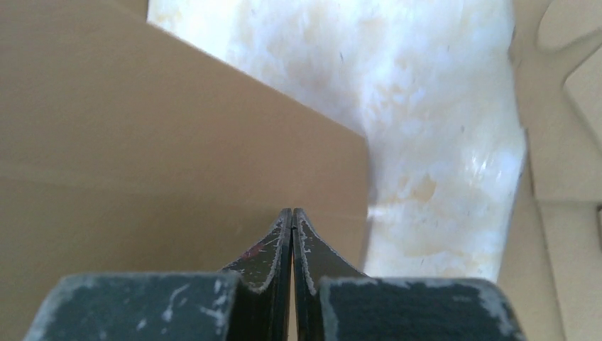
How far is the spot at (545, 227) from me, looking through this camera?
It's about 163 millimetres away.
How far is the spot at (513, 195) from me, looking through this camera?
It's about 180 millimetres away.
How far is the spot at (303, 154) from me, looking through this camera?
It's about 177 millimetres away.
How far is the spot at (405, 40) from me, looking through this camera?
It's about 219 millimetres away.
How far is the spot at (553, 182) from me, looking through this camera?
It's about 153 millimetres away.
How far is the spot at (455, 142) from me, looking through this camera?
It's about 200 millimetres away.
